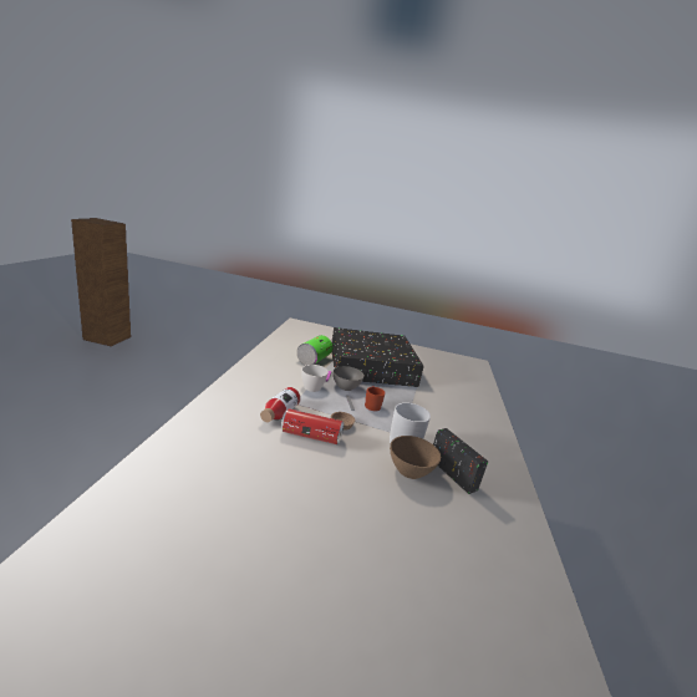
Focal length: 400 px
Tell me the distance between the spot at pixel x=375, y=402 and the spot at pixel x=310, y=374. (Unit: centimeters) 21.1 centimetres
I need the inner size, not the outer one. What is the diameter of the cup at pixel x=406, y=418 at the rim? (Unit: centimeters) 7.7 centimetres
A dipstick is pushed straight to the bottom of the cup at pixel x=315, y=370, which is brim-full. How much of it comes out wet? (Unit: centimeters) 4.7 centimetres
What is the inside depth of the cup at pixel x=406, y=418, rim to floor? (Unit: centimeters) 7.8 centimetres
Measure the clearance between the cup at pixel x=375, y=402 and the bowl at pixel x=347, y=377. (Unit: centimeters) 4.6 centimetres
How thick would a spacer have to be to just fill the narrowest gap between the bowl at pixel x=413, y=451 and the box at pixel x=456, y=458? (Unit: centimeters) 1.8 centimetres
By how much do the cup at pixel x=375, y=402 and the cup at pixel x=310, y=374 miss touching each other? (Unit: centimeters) 11.7 centimetres
